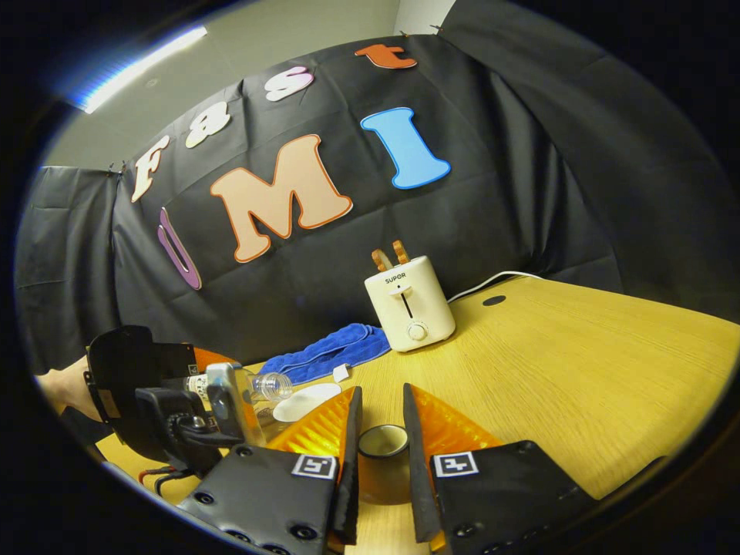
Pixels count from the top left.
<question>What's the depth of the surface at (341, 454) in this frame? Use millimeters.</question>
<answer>70 millimeters</answer>
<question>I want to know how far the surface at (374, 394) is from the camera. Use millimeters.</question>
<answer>308 millimeters</answer>
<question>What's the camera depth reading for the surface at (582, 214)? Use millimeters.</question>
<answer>532 millimeters</answer>
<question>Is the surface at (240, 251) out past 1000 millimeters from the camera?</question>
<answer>no</answer>
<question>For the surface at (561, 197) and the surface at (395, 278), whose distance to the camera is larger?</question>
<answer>the surface at (561, 197)</answer>
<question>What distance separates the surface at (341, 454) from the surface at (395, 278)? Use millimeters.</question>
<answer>361 millimeters</answer>
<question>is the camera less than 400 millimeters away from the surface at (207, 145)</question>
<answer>no</answer>
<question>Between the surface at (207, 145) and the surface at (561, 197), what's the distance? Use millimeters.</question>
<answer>1292 millimeters</answer>
